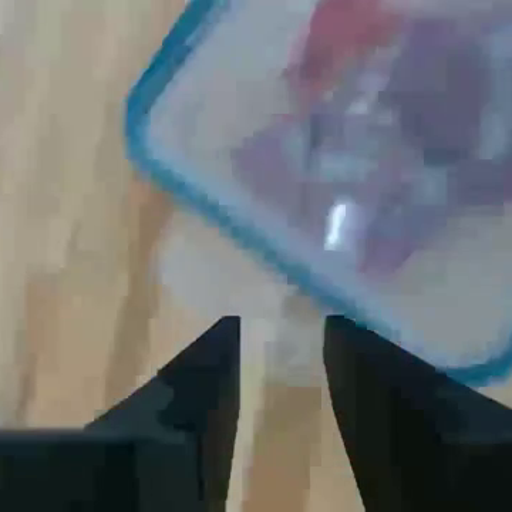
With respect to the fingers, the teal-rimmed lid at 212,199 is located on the left.
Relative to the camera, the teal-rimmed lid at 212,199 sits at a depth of 25 cm.
